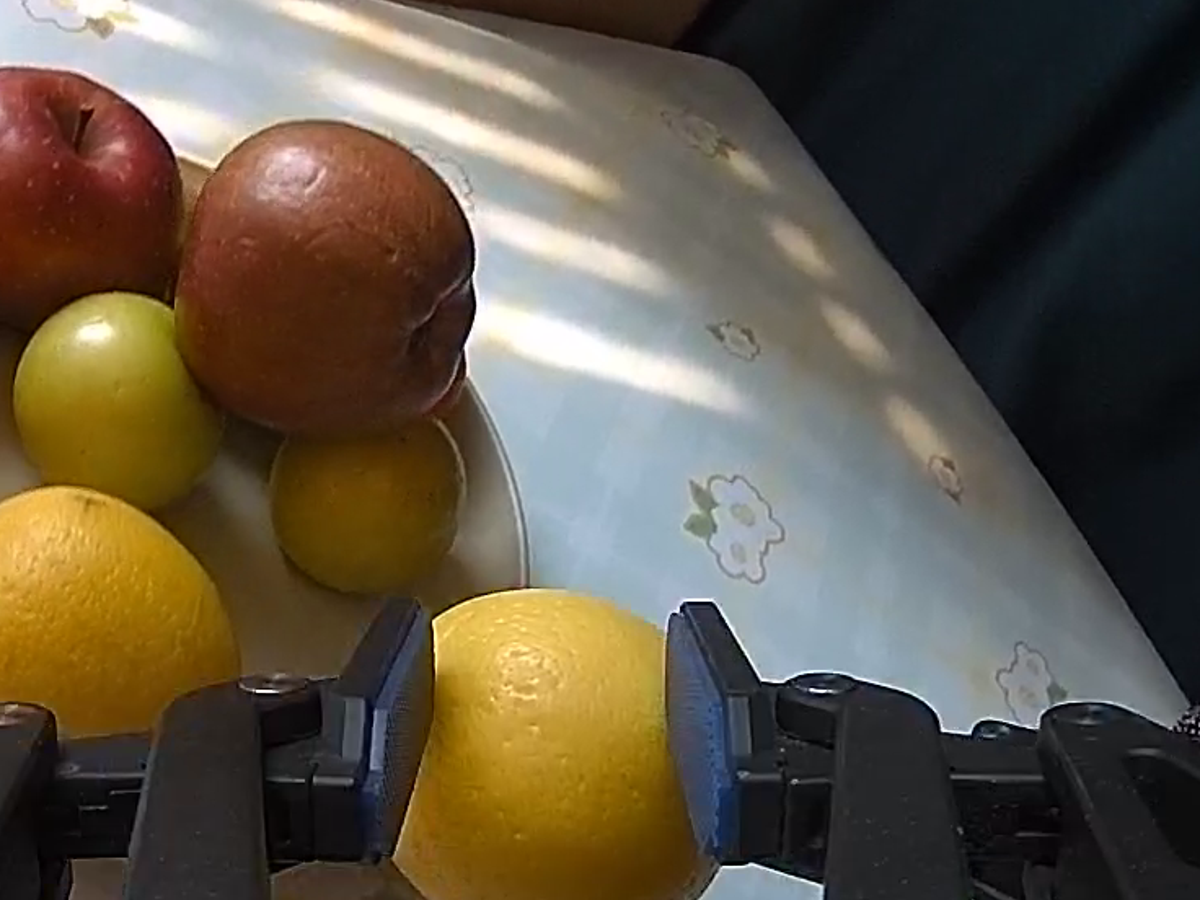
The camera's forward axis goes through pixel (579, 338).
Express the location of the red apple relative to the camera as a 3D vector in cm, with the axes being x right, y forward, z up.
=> (-10.8, 24.6, 3.2)
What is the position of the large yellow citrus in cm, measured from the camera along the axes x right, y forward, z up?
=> (0.0, 14.1, -5.6)
